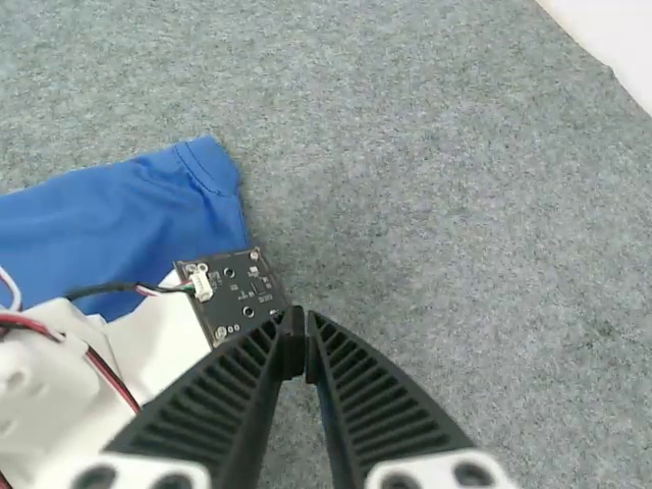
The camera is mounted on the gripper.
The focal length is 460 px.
[request] camera to the spot at column 105, row 15 distance pls
(in inches)
[reply] 15.7 in or so.
[request] camera to the spot at column 134, row 270 distance pls
(in inches)
[reply] 11.3 in or so.
[request] camera to the spot at column 504, row 209 distance pls
(in inches)
[reply] 14.1 in or so.
[request] camera to the spot at column 115, row 199 distance pls
(in inches)
[reply] 11.7 in or so.
[request] camera to the spot at column 166, row 178 distance pls
(in inches)
[reply] 12.3 in or so.
[request] camera to the spot at column 53, row 134 distance pls
(in inches)
[reply] 13.3 in or so.
[request] What's the z-distance of the spot at column 251, row 336 from the camera? (in inches)
[reply] I'd estimate 4.7 in.
[request] What's the 3D distance the spot at column 105, row 15 to the spot at column 166, row 178? (in inches)
[reply] That's roughly 7.7 in.
